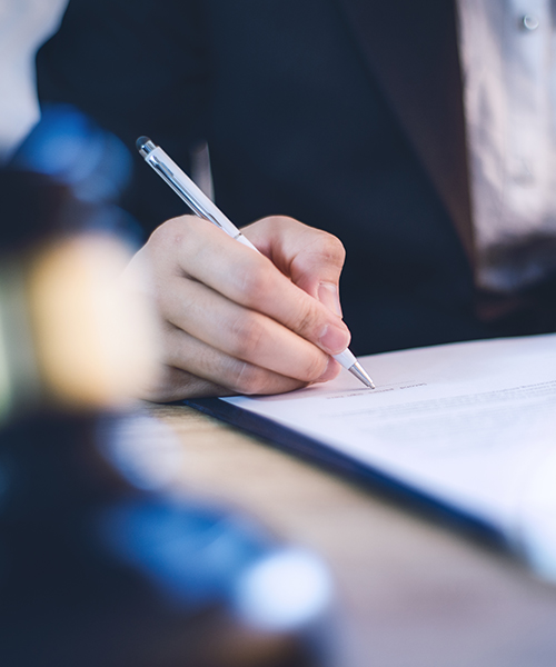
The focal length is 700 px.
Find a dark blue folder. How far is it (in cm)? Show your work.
Position in the image: (353, 469)
Edges: (186, 400), (508, 543)
Size in pixels = √((508 − 186)² + (543 − 400)²) = 352 px
Physical size ≈ 14.5 cm
Distance = focal length × physical size ÷ size in pixels = 700 × 14.5 ÷ 352 = 28.8 cm
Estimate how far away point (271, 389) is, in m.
0.41
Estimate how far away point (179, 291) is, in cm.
41.3
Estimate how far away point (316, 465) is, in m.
0.30
